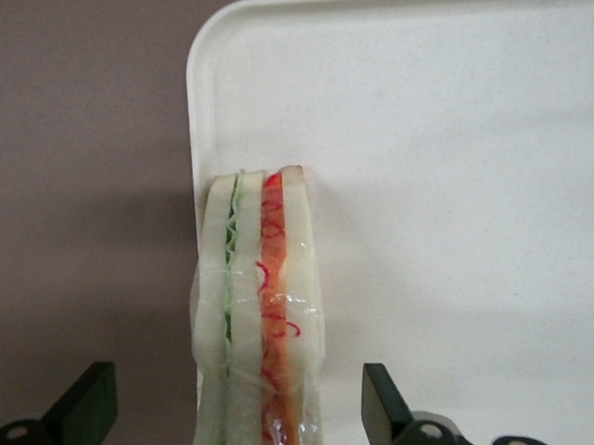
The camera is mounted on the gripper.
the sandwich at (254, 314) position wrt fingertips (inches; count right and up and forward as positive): (0.2, 1.1, -0.5)
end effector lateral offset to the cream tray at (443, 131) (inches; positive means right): 3.7
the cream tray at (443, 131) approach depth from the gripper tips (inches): 2.1
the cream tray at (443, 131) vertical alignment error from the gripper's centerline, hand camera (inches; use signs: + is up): 3.7
